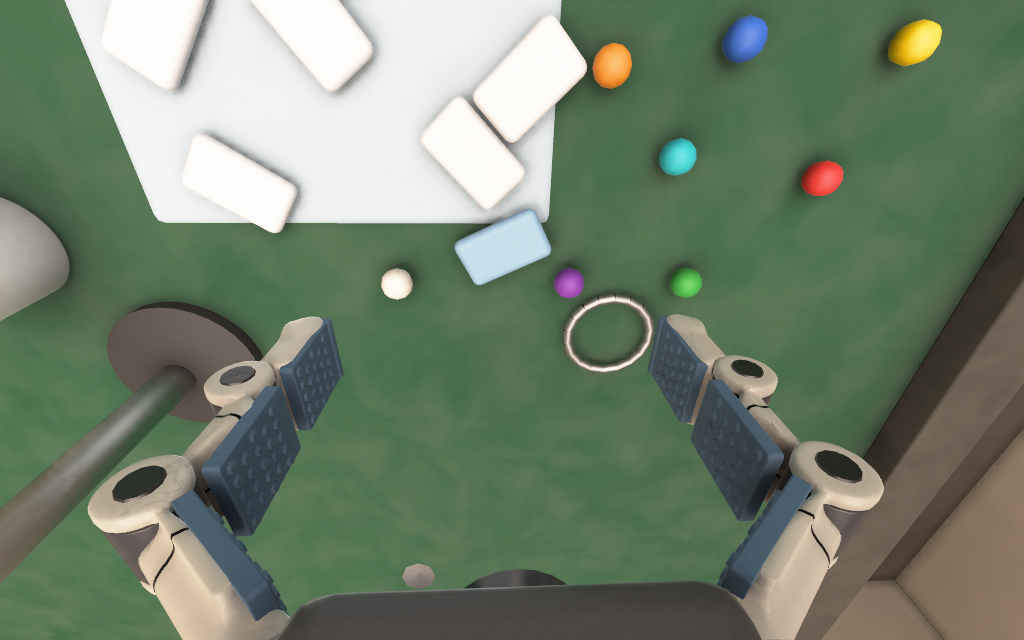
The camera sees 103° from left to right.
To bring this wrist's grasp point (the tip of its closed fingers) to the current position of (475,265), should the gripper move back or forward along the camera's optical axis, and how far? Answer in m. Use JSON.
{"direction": "forward", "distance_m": 0.094}

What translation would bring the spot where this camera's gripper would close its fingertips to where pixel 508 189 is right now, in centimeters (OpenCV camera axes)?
(0.3, -7.6, 7.4)

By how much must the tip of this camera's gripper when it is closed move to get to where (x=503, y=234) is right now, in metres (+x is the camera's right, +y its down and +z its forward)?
(0.000, -0.055, 0.085)

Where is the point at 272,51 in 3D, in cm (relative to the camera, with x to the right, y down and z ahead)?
(-10.9, -12.2, 18.7)

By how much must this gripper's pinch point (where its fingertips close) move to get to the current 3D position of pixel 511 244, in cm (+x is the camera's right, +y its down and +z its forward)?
(0.4, -5.0, 8.8)

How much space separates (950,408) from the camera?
0.284 metres

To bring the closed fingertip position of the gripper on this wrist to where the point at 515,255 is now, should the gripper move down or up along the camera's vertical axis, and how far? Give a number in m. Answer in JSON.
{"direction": "up", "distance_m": 0.044}

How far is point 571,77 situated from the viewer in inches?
7.45

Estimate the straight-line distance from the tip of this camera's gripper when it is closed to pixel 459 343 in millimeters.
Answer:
135

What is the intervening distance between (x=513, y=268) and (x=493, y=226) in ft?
0.088

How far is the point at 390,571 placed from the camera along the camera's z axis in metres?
0.396

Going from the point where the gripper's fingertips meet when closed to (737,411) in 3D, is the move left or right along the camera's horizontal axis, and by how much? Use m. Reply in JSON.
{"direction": "right", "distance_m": 0.057}

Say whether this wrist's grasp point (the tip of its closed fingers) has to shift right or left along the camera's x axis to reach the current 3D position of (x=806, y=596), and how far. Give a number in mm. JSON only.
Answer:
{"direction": "right", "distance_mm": 54}

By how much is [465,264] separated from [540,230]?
1.82 inches

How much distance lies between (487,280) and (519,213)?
0.141ft

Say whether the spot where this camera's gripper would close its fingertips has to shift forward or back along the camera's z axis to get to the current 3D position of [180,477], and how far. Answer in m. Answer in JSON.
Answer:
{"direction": "back", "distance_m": 0.063}

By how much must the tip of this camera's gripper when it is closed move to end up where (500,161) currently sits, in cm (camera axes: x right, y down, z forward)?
(-0.1, -8.7, 6.6)

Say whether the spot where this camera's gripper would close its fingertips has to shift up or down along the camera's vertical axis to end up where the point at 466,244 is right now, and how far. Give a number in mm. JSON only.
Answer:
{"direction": "up", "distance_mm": 50}

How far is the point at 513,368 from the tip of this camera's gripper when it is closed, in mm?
145

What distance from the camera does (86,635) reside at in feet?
1.412
